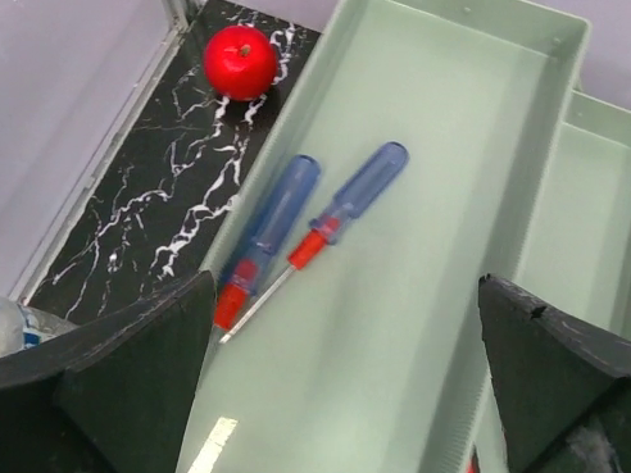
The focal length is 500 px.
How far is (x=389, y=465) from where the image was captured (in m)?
0.281

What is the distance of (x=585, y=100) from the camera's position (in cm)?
39.1

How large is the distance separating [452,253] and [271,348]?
0.420ft

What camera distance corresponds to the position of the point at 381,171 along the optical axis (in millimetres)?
325

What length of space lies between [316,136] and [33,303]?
34.5 centimetres

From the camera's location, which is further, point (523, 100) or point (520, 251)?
point (523, 100)

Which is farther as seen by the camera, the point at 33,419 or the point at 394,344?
the point at 394,344

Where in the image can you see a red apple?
(241, 63)

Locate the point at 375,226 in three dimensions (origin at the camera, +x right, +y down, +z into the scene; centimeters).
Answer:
(3.9, -0.7, 32.3)

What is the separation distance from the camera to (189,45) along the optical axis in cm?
59.7

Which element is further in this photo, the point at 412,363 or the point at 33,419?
the point at 412,363

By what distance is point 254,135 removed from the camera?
1.840 ft

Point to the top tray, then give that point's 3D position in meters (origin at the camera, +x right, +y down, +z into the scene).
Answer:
[450,163], at (0.093, -0.050, 0.337)

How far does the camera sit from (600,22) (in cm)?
43.7

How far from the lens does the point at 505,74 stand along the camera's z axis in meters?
0.359

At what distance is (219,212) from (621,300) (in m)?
0.381

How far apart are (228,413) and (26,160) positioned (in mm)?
346

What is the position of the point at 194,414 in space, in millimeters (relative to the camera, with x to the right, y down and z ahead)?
(-68, 100, 290)

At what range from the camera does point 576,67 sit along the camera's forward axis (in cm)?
31.4
